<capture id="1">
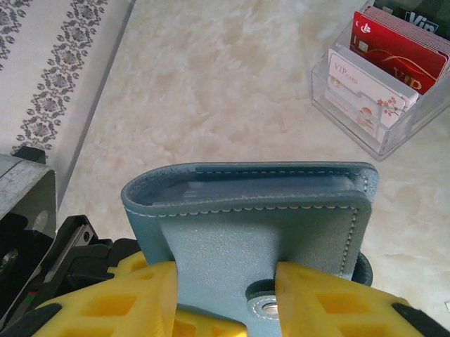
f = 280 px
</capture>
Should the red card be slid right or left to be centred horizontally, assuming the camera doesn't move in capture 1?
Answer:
left
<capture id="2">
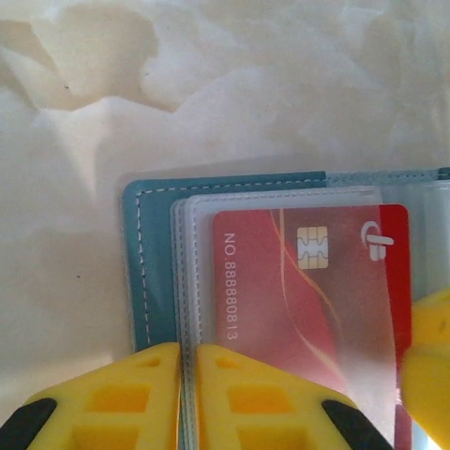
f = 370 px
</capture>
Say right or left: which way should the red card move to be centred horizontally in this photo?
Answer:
left
